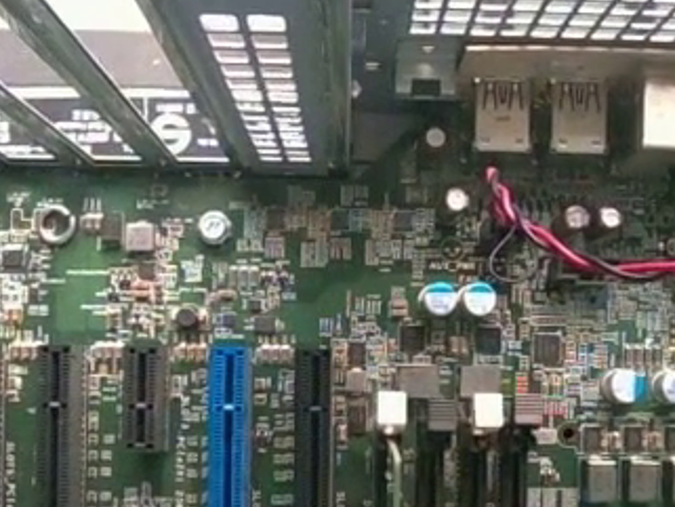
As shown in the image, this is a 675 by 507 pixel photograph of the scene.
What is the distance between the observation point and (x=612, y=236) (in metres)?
0.207

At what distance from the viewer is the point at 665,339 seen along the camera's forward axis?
0.672 ft

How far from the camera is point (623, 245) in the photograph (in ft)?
0.683

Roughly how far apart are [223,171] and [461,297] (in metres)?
0.067

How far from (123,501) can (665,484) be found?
13.5cm

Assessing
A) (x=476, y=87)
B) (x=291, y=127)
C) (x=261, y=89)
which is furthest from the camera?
(x=476, y=87)

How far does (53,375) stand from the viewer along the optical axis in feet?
0.647

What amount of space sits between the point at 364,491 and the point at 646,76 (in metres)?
0.116

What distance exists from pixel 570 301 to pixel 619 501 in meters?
0.052

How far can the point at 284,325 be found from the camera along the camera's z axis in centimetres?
20.7

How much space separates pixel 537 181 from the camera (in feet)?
0.687

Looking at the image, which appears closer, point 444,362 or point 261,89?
point 261,89

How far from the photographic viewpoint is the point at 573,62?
0.185 metres

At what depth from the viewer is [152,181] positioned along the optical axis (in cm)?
21.2

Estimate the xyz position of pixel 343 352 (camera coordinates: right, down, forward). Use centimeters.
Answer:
(0.2, 2.5, 20.5)

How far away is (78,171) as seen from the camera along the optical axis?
212 mm

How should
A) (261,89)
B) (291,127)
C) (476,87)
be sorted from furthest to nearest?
(476,87) → (291,127) → (261,89)

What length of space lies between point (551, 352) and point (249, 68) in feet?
0.360

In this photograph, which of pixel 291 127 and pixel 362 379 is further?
pixel 362 379

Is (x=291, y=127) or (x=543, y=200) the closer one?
(x=291, y=127)

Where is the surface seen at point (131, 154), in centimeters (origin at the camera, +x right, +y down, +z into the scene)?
(-4.9, -2.3, 20.1)

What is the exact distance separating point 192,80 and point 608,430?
0.131 meters

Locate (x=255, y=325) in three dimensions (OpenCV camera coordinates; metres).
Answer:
(-0.020, 0.018, 0.206)
